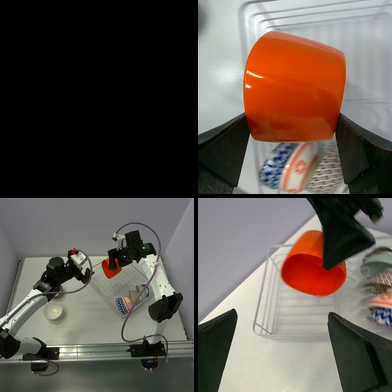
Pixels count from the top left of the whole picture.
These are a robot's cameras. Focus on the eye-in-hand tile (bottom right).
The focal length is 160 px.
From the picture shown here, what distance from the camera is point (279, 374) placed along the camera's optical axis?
42.3 cm

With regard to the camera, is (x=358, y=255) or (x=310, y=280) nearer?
(x=310, y=280)

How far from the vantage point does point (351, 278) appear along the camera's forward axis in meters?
0.553

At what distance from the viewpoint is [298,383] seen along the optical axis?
40.6cm

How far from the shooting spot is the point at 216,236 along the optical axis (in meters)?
0.458

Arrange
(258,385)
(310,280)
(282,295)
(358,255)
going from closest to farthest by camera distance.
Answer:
(310,280) < (258,385) < (282,295) < (358,255)

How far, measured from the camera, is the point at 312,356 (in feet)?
1.430

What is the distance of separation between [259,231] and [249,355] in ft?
1.401

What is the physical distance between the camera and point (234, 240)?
511mm

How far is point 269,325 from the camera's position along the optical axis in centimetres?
50.3

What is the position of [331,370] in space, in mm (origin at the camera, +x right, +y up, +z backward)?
(94, -196, -412)

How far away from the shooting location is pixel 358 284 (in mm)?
537

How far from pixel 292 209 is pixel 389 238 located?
0.401 m

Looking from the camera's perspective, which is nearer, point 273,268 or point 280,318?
point 280,318

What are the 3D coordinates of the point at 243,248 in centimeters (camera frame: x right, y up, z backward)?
(-18.2, 16.5, -55.6)

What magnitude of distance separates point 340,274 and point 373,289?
0.675 ft

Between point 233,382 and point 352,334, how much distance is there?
1.471 feet
